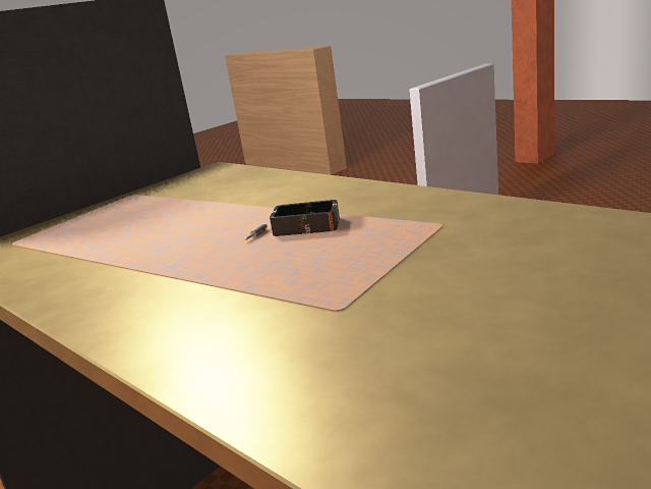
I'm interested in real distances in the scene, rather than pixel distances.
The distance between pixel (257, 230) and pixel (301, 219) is 64 mm.
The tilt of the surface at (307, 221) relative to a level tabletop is 90 degrees.
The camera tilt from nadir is 68 degrees.
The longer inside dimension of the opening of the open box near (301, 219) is 77 mm.
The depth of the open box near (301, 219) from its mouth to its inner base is 20 mm.
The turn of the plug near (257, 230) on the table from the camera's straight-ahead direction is 32 degrees.
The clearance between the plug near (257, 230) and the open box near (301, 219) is 11 mm.
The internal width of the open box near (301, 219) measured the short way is 44 mm.
